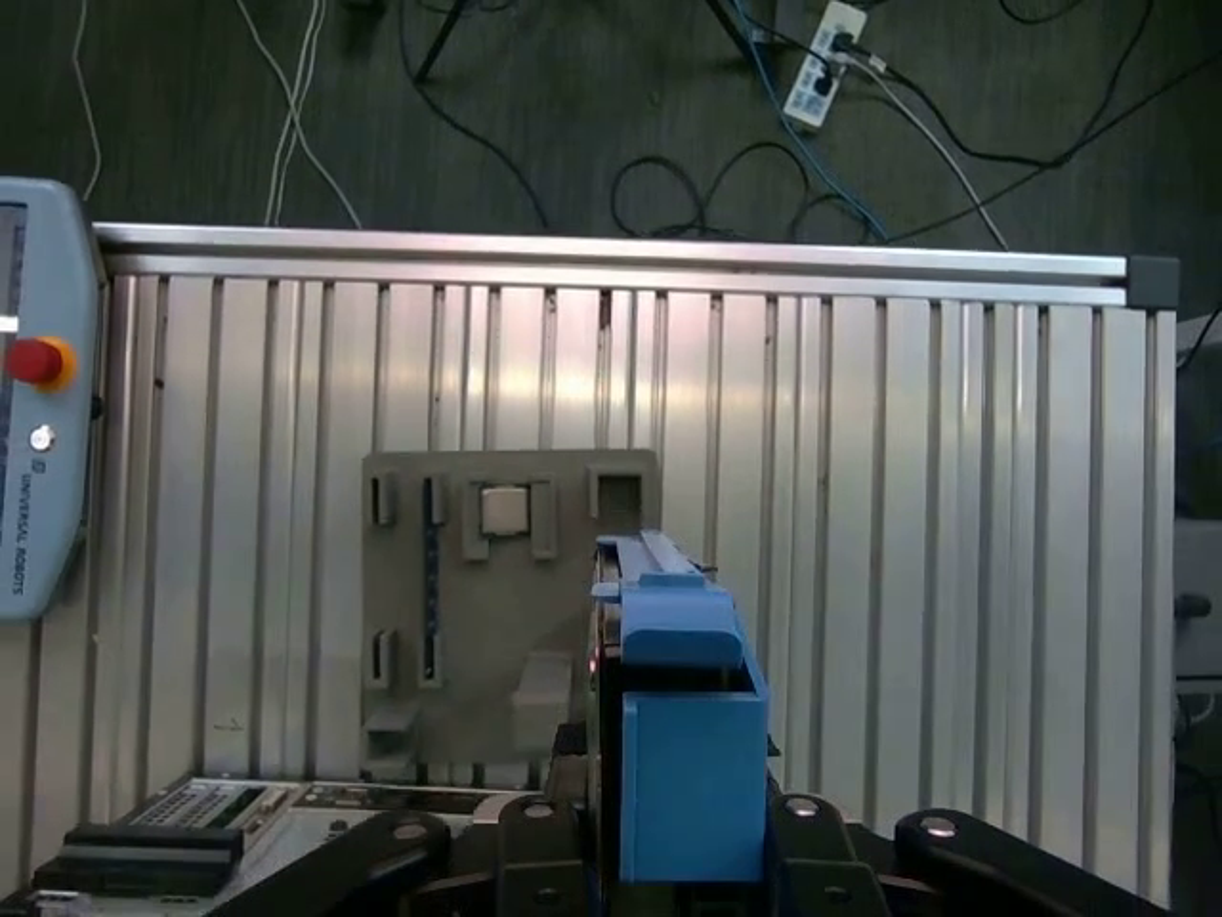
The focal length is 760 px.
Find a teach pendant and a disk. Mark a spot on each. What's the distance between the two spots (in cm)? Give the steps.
Teach pendant: at (41, 419), depth ≈ 50.0 cm
Disk: at (678, 736), depth ≈ 10.9 cm
Difference in the image plane ≈ 39.5 cm
Depth difference = 50.0 - 10.9 = 39.1 cm
Total distance = sqrt(difference in the image plane^2 + depth difference^2) = sqrt(39.5^2 + 39.1^2) = 55.6 cm
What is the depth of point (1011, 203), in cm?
141.2
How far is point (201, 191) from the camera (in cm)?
139.8
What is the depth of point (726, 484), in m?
0.544
